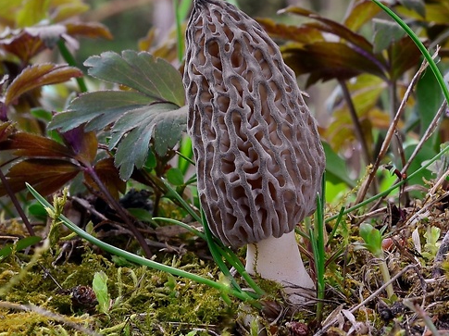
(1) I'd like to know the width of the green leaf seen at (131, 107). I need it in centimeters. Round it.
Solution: I'd say 5 cm.
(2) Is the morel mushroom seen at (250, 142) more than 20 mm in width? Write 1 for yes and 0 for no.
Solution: 1
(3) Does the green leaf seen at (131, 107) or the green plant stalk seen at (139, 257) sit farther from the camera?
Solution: The green leaf is further.
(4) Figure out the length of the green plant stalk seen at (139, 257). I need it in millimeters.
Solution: I make the green plant stalk seen at (139, 257) about 84 mm.
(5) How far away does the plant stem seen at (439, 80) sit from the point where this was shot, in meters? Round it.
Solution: It's about 0.30 m away.
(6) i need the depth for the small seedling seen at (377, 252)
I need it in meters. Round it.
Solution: It's roughly 0.28 m from the lens.
